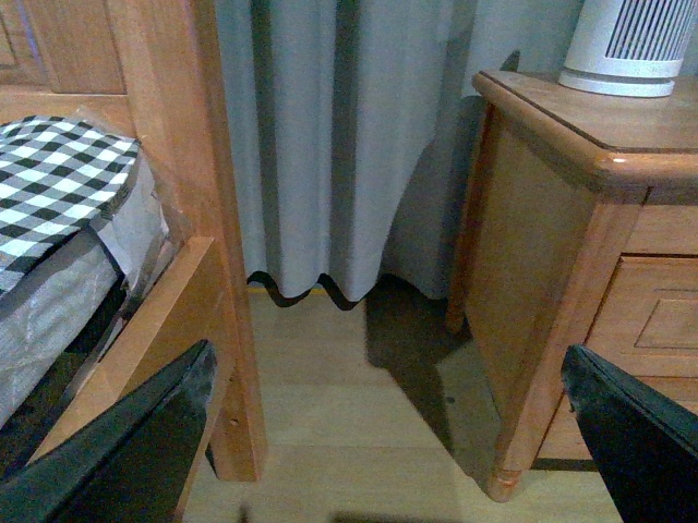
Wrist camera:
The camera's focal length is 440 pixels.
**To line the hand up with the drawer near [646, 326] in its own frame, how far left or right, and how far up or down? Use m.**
0.282 meters right; 0.191 meters down

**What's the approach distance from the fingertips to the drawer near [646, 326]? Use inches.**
10.2 inches

